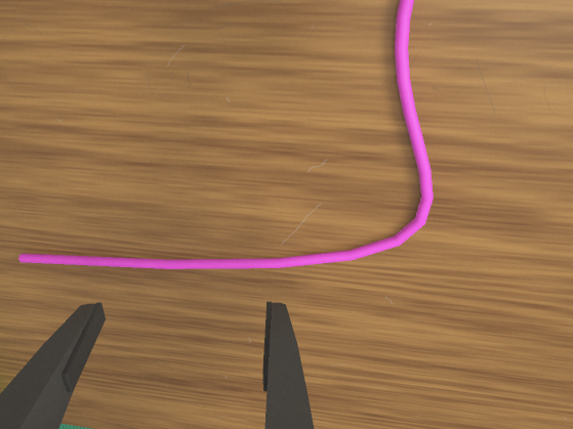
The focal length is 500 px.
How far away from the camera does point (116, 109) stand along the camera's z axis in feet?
0.707

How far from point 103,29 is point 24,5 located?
0.034 meters

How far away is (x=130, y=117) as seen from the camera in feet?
0.709

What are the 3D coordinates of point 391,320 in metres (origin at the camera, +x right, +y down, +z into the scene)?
(0.052, 0.053, 0.248)

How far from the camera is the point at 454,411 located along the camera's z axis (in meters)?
0.272

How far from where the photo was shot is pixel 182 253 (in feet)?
0.820

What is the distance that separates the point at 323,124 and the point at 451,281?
0.095 metres

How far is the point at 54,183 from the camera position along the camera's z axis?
24.2 cm

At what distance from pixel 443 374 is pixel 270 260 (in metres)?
0.110

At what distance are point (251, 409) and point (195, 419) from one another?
4.1 centimetres

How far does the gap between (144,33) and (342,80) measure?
81mm

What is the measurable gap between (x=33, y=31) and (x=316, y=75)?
4.65 inches

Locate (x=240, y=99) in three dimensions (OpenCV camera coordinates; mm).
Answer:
(-19, -47, 203)

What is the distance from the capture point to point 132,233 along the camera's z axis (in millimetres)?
249

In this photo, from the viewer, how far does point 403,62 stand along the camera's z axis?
0.589 ft

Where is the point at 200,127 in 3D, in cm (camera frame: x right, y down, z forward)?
(-3.7, -3.7, 21.3)

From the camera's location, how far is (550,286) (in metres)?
0.221

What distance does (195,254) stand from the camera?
0.249 meters
